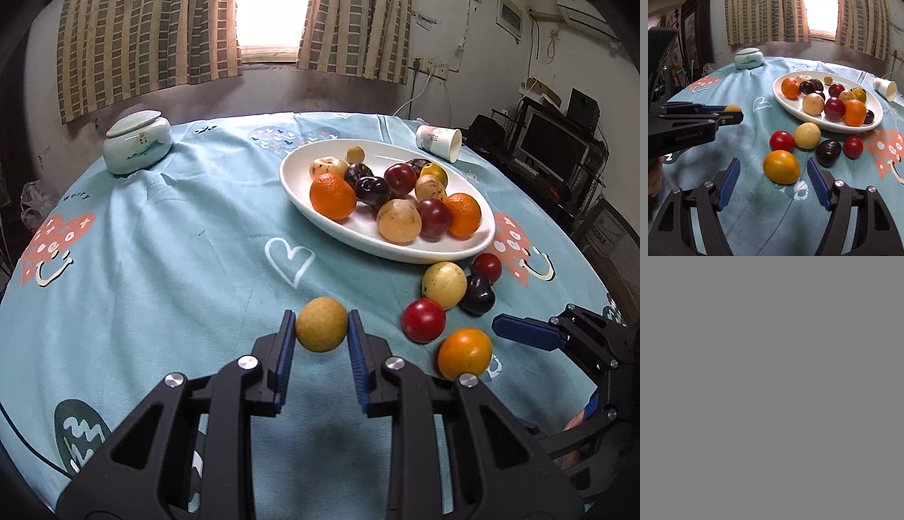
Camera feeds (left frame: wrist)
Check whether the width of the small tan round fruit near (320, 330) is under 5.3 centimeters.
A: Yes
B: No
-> A
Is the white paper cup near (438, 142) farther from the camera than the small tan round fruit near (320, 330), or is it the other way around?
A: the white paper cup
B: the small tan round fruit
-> A
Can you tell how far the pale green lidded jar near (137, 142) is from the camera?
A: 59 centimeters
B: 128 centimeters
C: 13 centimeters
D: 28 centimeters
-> D
